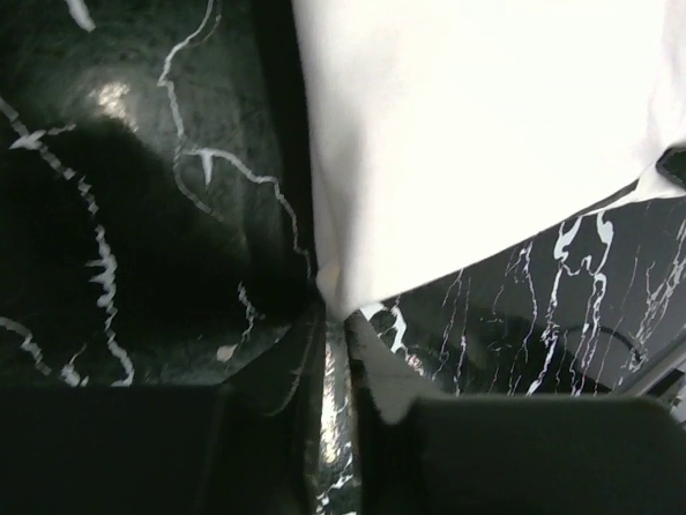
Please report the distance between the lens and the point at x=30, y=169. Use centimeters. 9.3cm
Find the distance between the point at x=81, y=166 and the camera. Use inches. 3.9in
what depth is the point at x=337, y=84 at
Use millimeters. 110mm
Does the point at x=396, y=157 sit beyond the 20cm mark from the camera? no
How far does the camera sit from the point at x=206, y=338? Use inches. 5.2in
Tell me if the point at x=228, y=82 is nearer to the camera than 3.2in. no
